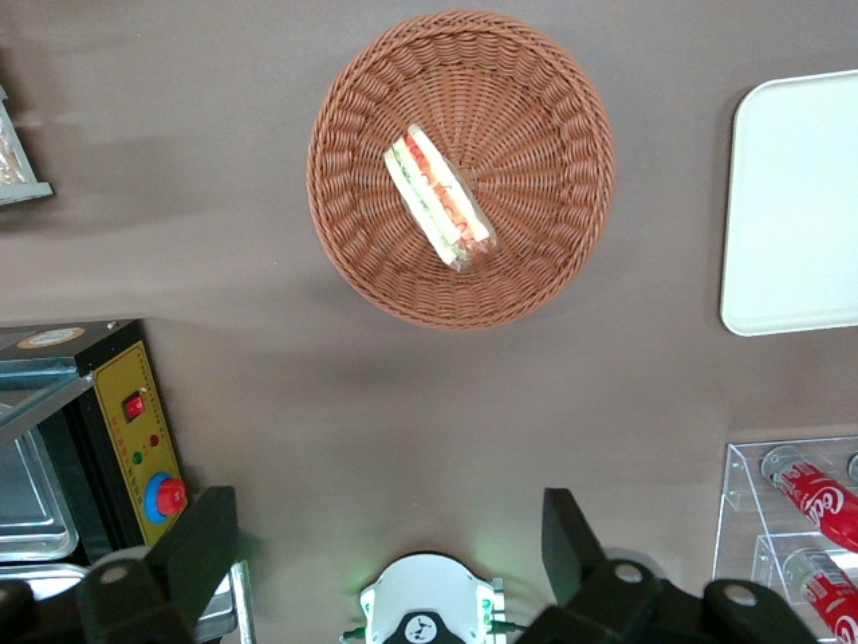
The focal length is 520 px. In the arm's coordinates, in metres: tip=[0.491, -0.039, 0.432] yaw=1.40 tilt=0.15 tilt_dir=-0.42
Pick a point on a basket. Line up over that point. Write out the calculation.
Basket: at (502, 99)
Spot straight below the gripper: (433, 257)
Error right in the picture ~ 0.068 m
Error up in the picture ~ 0.157 m
Picture right, in the arm's axes = (cos(yaw), sin(yaw)) = (cos(1.40), sin(1.40)) = (0.170, 0.985)
Picture up, in the arm's axes = (-sin(yaw), cos(yaw)) = (-0.985, 0.170)
Move = error right * picture right + error up * picture up = 0.068 * (0.170, 0.985) + 0.157 * (-0.985, 0.170) = (-0.143, 0.094) m
Goal = tip + move = (0.491, -0.039) + (-0.143, 0.094) = (0.348, 0.055) m
Length of the move = sqrt((-0.143)**2 + 0.094**2) = 0.171 m
Lined up before moving (within 0.02 m)? 0.171 >= 0.02, so no
